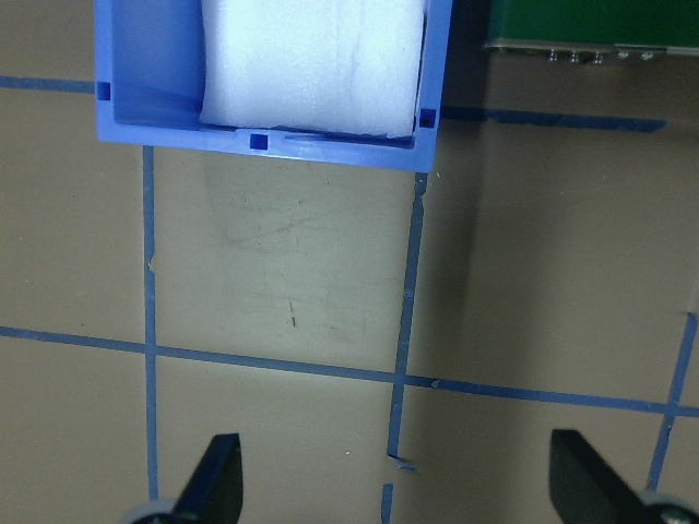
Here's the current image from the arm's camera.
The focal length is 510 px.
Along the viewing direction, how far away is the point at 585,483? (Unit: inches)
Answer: 4.8 in
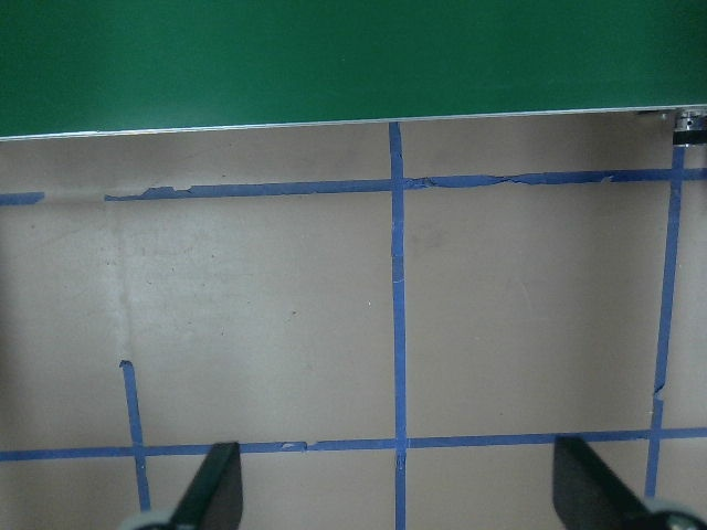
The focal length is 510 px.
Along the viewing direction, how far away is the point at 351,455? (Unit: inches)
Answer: 18.8 in
